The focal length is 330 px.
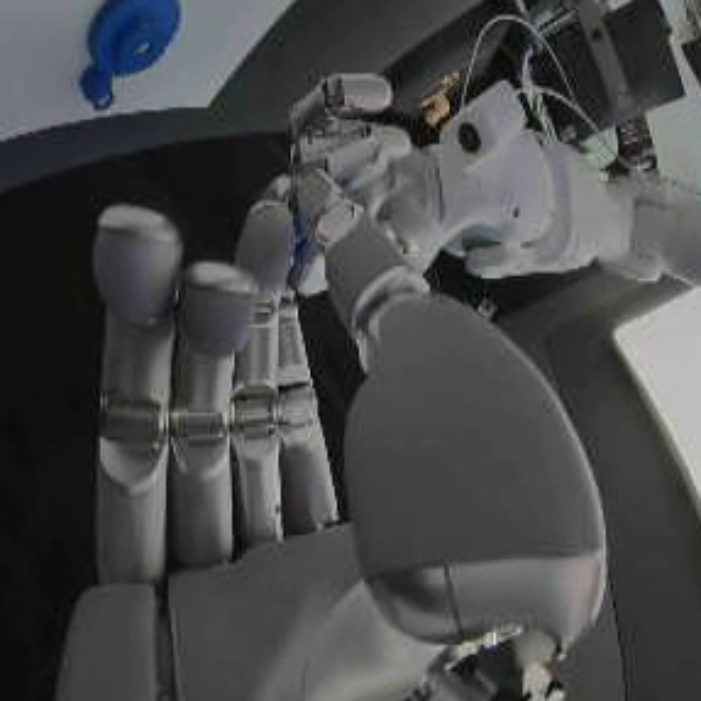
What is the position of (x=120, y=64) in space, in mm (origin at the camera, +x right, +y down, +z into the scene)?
(-137, -138, 138)

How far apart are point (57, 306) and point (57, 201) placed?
6.96 inches

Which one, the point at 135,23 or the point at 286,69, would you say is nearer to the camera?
the point at 135,23

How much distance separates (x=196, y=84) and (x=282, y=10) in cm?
9.7

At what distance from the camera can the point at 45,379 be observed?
388mm

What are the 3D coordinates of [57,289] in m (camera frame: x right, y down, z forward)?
(-0.516, -0.083, 0.435)

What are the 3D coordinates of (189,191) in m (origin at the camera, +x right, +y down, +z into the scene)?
(-0.424, -0.336, 0.764)

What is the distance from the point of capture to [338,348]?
120.4cm

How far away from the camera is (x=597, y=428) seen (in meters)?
1.766

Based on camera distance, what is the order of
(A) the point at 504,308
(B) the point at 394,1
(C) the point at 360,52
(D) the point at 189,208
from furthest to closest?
(A) the point at 504,308 → (D) the point at 189,208 → (C) the point at 360,52 → (B) the point at 394,1

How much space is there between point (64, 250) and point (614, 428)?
2583 mm

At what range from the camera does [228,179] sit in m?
0.910

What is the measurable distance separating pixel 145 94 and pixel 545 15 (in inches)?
49.69

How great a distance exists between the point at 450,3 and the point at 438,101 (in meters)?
1.491

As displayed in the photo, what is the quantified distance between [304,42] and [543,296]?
9.856ft

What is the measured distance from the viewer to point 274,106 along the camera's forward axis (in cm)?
43.5

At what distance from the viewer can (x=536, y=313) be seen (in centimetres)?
266.5

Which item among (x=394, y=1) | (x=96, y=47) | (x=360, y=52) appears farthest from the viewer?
(x=360, y=52)

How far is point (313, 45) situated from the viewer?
33.5cm

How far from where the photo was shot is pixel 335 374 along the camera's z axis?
114.6cm

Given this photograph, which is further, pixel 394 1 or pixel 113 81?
pixel 394 1

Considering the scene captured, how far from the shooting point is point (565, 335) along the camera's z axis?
2331mm

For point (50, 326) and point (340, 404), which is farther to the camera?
point (340, 404)
